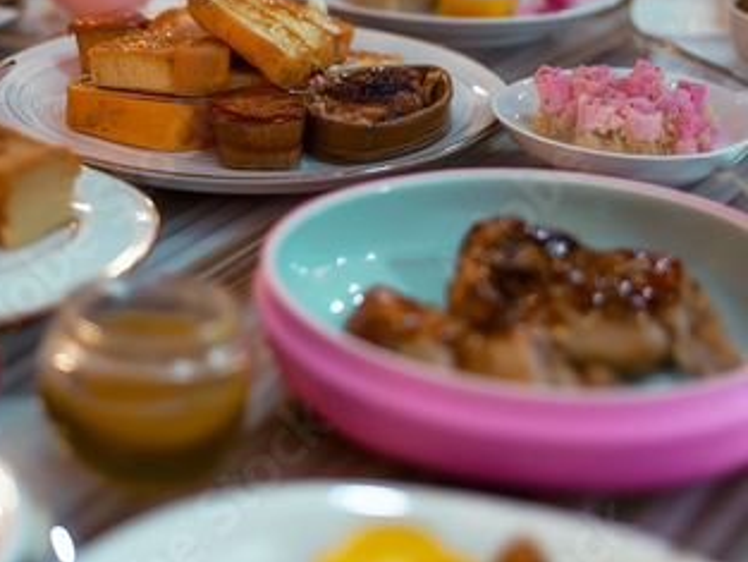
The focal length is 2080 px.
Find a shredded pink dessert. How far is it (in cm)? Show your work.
Pixel: (624, 111)
Edge pixels: (538, 96), (713, 125)
Size in pixels = √((713 - 538)² + (125 - 96)²) = 177 px
Actual size ≈ 8.6 cm
Distance = focal length × actual size / size in pixels = 2080 × 8.6 / 177 = 101.1 cm
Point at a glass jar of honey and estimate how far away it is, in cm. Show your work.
Pixel: (146, 379)
Edge pixels: (118, 278), (178, 484)
Size in pixels = √((178 - 118)² + (484 - 278)²) = 215 px
Actual size ≈ 7.9 cm
Distance = focal length × actual size / size in pixels = 2080 × 7.9 / 215 = 76.4 cm
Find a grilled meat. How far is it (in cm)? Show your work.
Pixel: (555, 314)
Edge pixels: (364, 304), (718, 319)
Size in pixels = √((718 - 364)² + (319 - 304)²) = 354 px
Actual size ≈ 14.1 cm
Distance = focal length × actual size / size in pixels = 2080 × 14.1 / 354 = 82.8 cm
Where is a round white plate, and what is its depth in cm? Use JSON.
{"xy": [204, 168], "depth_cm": 98.8}
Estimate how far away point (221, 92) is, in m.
1.03
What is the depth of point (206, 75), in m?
1.02
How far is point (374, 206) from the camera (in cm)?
92.0
